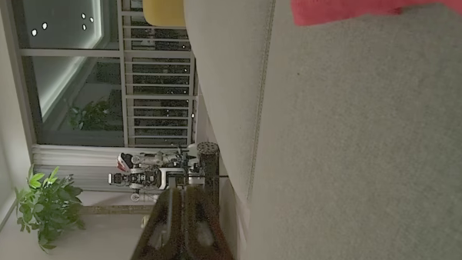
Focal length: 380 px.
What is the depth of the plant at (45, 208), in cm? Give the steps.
Physical size ≈ 72.9 cm
Edge pixels: (20, 226), (78, 188)
Apparent size = √((78 - 20)² + (226 - 188)²) = 69 px
Depth = focal length · physical size / apparent size = 380 · 72.9 / 69 = 401.5 cm
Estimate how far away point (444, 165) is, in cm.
15.7
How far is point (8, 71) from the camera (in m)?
3.778
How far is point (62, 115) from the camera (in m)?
4.429
